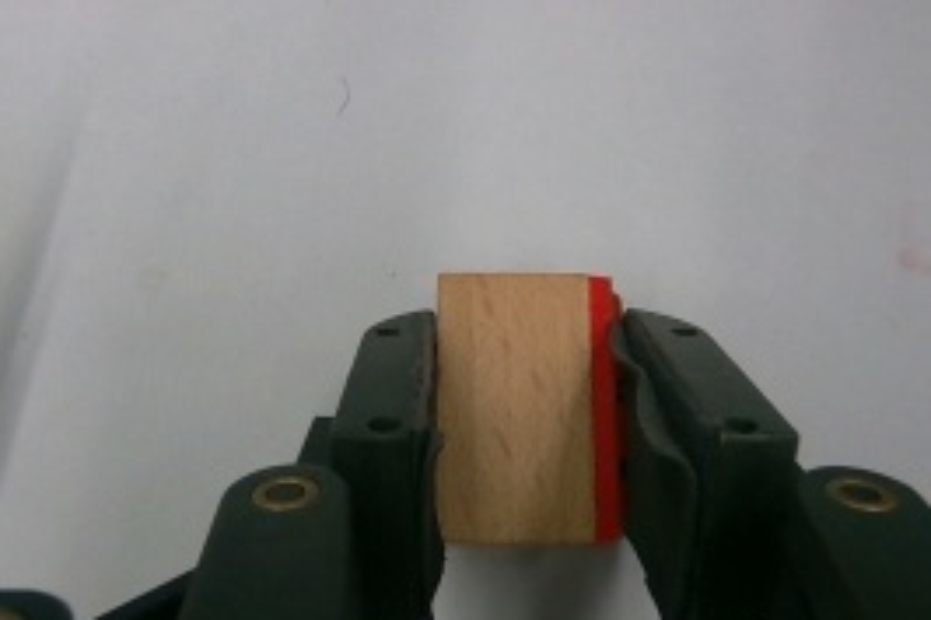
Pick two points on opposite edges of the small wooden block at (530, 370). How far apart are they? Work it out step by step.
Actual span ≈ 3.3 cm
Edges: (530, 274), (530, 544)
Span in pixels = 544 - 274 = 270 px
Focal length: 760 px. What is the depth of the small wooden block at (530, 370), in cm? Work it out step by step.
Distance from the camera = focal length · actual span / span in pixels = 760 · 3.3 / 270 = 9.3 cm
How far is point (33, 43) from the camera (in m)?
0.132
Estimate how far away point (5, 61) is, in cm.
13.1
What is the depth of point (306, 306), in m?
0.122
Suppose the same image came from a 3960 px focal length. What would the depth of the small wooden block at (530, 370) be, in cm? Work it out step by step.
Distance from the camera = focal length · actual span / span in pixels = 3960 · 3.3 / 270 = 48.4 cm
